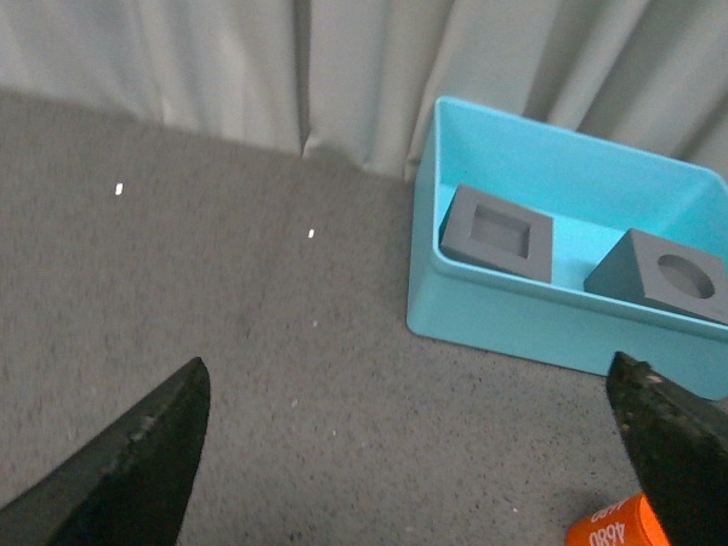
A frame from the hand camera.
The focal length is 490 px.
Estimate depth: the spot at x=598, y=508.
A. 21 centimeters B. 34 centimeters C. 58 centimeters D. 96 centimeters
B. 34 centimeters
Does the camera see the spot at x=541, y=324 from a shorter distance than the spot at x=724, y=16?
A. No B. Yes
B. Yes
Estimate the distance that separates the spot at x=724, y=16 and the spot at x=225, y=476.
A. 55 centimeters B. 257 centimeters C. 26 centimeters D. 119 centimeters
A. 55 centimeters
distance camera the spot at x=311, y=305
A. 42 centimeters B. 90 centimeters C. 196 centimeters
A. 42 centimeters
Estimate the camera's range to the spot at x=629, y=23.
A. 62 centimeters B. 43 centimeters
B. 43 centimeters
